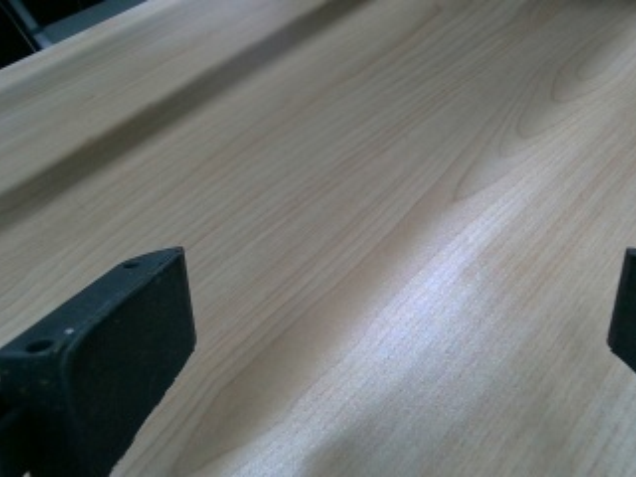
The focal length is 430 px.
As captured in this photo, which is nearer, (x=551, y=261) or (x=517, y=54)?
(x=551, y=261)

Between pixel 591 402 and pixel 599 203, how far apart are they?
0.239 ft

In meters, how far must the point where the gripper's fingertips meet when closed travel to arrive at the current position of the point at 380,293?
0.03

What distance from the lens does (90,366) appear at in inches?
2.62

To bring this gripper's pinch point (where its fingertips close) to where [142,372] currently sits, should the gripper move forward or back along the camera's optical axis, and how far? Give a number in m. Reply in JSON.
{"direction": "back", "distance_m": 0.032}

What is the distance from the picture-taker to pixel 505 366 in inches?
4.54

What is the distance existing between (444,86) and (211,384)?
0.18 meters

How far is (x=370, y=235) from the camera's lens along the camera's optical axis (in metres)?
0.16

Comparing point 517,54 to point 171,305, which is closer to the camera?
point 171,305

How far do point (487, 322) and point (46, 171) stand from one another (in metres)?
0.26

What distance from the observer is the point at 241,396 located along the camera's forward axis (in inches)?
5.15

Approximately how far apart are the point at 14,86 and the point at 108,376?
40.4 cm

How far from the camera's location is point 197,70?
12.14 inches

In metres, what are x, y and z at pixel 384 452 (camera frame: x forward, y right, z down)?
(0.110, 0.017, 0.055)

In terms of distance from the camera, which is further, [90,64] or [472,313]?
[90,64]

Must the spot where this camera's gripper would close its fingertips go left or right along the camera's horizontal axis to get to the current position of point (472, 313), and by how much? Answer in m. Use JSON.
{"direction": "right", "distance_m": 0.027}

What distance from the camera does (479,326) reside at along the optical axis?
125mm

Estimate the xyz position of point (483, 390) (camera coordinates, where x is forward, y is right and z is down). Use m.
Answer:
(0.113, 0.045, 0.041)

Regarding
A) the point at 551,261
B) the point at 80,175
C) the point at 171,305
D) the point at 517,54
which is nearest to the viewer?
the point at 171,305

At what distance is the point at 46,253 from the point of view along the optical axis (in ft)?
0.68

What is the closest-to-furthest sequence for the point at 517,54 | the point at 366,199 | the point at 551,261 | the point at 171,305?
the point at 171,305
the point at 551,261
the point at 366,199
the point at 517,54

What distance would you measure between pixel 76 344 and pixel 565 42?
253mm

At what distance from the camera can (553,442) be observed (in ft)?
0.33

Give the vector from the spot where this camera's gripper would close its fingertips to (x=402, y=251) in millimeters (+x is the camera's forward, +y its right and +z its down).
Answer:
(40, 10, -2)

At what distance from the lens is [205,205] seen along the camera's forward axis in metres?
0.20

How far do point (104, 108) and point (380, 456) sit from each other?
289 mm

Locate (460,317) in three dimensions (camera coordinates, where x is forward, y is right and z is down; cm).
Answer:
(12.9, 4.4, 2.4)
